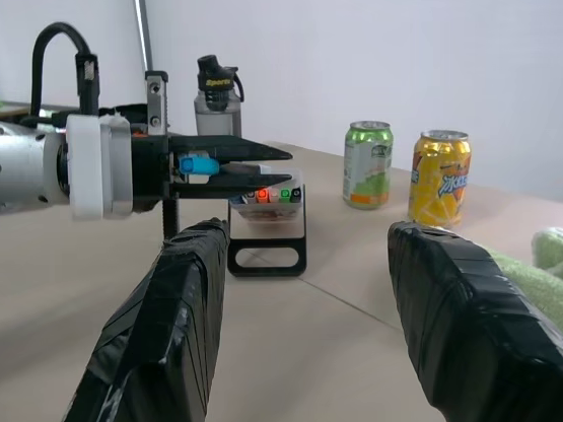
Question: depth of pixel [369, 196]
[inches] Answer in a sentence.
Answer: Pixel [369, 196] lies at roughly 20.3 in from the camera.

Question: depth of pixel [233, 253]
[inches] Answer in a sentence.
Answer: Pixel [233, 253] lies at roughly 15.5 in from the camera.

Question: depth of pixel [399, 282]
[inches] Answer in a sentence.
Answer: Pixel [399, 282] lies at roughly 3.7 in from the camera.

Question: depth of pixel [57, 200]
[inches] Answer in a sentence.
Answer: Pixel [57, 200] lies at roughly 9.5 in from the camera.

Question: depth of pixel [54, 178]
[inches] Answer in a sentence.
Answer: Pixel [54, 178] lies at roughly 9.3 in from the camera.

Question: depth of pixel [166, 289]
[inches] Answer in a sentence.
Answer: Pixel [166, 289] lies at roughly 2.5 in from the camera.

